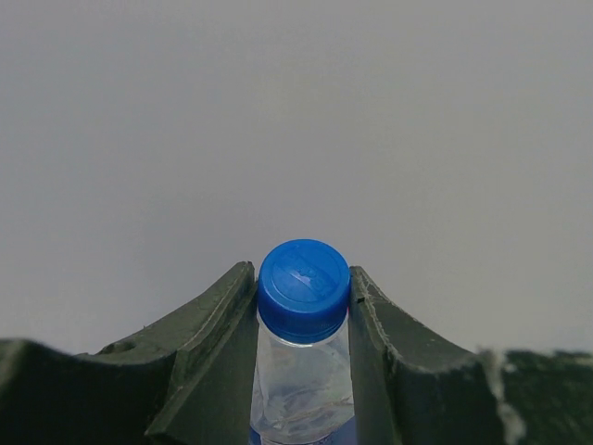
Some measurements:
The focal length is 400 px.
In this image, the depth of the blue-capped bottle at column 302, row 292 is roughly 120 millimeters.
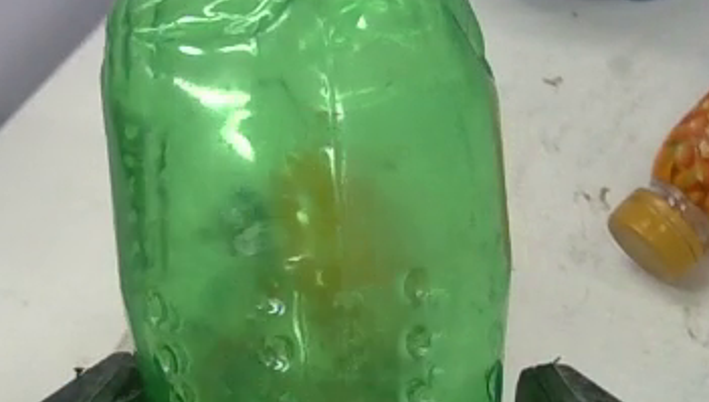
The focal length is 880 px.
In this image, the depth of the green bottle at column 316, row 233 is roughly 108 millimeters.
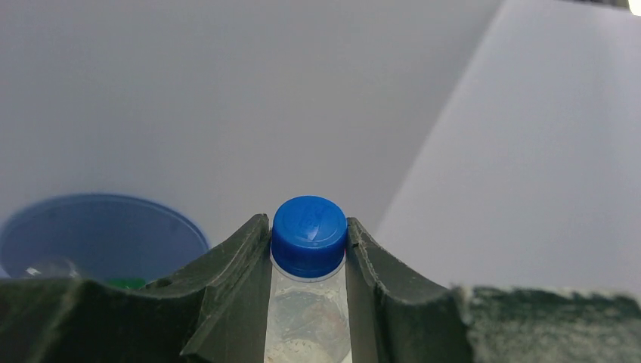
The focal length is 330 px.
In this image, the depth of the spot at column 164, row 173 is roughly 556 millimeters.
